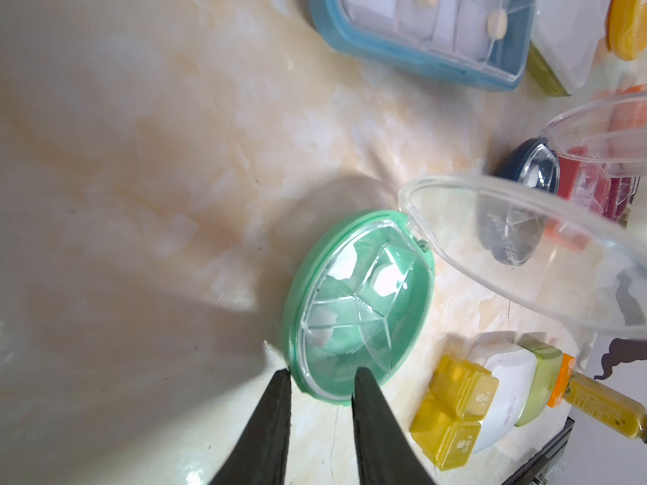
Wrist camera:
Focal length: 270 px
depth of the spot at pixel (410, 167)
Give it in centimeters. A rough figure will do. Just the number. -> 12
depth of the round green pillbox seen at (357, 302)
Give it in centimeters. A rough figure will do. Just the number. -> 11
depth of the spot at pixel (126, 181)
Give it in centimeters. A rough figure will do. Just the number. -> 6
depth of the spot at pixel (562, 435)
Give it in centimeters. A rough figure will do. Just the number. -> 55
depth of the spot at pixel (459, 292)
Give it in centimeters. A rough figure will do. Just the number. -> 17
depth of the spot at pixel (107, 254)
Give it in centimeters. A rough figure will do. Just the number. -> 6
